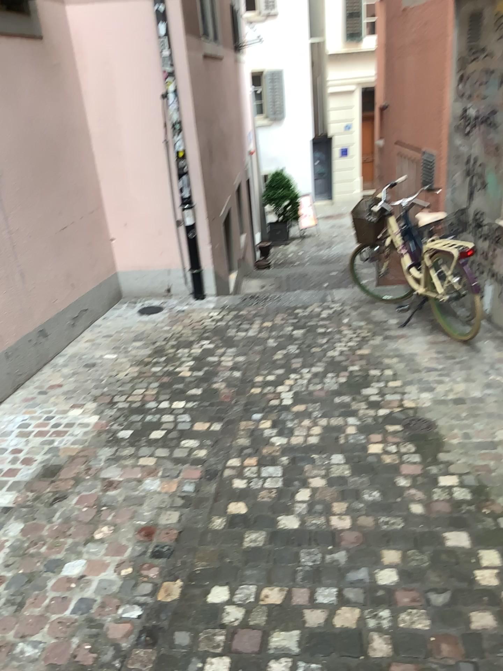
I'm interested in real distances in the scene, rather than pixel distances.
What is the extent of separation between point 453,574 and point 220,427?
1.62m

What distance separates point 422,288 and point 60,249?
10.1 ft

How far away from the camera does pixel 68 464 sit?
304cm

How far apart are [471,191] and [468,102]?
68cm

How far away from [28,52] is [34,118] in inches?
19.9

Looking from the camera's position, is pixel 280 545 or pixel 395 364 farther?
pixel 395 364

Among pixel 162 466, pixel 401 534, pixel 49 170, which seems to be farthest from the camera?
pixel 49 170

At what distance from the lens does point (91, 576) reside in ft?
7.27

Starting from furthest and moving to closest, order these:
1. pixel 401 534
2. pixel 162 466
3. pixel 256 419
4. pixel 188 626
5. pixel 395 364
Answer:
pixel 395 364
pixel 256 419
pixel 162 466
pixel 401 534
pixel 188 626

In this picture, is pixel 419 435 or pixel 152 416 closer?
pixel 419 435

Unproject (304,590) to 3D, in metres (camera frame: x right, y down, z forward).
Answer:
(0.20, 0.97, 2.06)

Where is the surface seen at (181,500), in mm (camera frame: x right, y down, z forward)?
(-335, 830, 2674)

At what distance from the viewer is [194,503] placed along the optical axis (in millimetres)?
2646

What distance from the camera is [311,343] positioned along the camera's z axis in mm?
4602

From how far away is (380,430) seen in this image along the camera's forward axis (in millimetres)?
3139

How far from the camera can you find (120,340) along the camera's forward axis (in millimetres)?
4934

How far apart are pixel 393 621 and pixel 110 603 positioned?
3.37 ft

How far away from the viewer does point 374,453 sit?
291 centimetres

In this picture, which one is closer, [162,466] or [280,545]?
[280,545]

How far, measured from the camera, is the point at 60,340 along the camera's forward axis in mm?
4691

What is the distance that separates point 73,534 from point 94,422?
108cm

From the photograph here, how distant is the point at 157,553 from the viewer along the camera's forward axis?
7.63 feet

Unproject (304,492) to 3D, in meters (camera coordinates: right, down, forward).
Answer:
(0.26, 0.79, 2.65)
